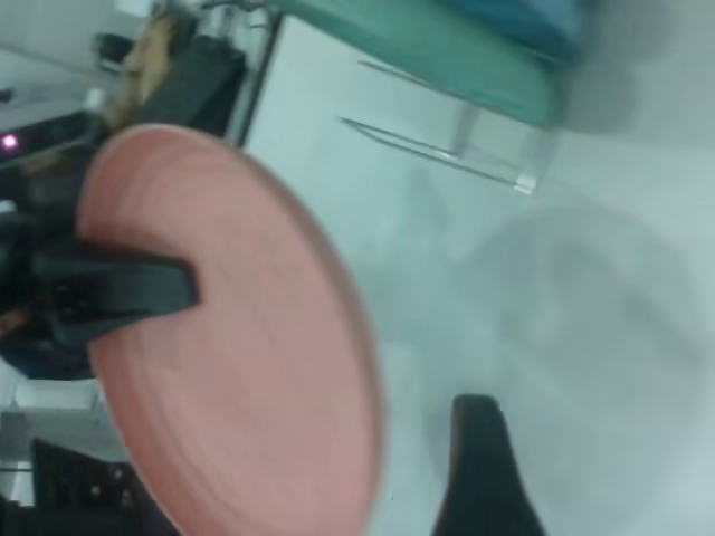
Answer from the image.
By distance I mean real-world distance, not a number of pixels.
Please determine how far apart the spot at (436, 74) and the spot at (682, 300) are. 15.1cm
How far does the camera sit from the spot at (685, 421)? 29.9cm
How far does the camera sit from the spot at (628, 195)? 34.5cm
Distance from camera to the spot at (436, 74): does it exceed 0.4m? no
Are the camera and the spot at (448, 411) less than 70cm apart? yes
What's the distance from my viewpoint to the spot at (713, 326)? 29.6cm
